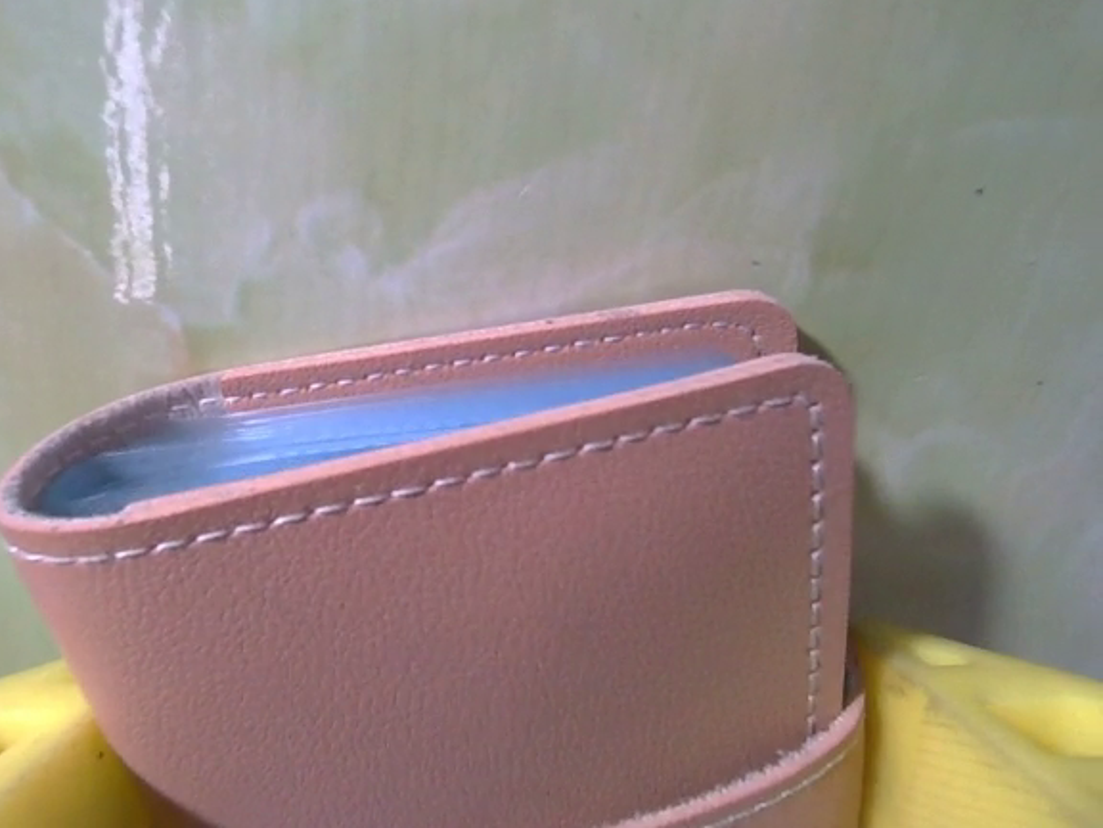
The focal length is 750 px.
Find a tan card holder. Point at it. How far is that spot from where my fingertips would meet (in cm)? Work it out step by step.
Where the fingertips would meet: pixel (509, 661), depth ≈ 9.3 cm
Tan card holder: pixel (452, 616), depth ≈ 6.0 cm
Ahead = object depth - fingertip depth = 6.0 - 9.3 = -3.3 cm
Right of the fingertips ≈ -0.5 cm
Down from the fingertips ≈ -1.7 cm
Distance = √(ahead² + right² + down²) = √((-3.3)² + (-0.5)² + (-1.7)²) = 3.7 cm
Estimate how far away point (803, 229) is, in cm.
7.5
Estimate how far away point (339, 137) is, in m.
0.070
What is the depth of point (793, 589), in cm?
6.6
